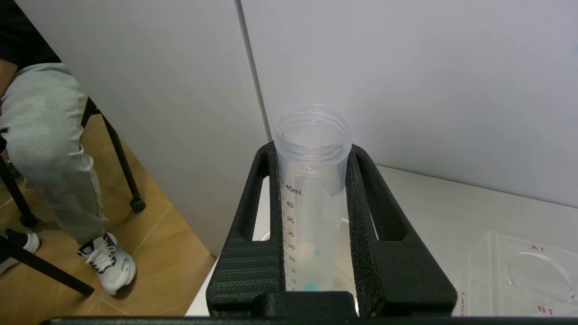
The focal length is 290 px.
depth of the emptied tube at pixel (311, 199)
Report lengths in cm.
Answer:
12.3 cm
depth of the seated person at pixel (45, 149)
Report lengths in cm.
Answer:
77.1 cm
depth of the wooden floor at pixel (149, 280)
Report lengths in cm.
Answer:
106.3 cm
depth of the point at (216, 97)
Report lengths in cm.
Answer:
36.9 cm
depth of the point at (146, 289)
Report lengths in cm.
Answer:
104.4 cm
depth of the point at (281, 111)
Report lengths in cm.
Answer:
33.3 cm
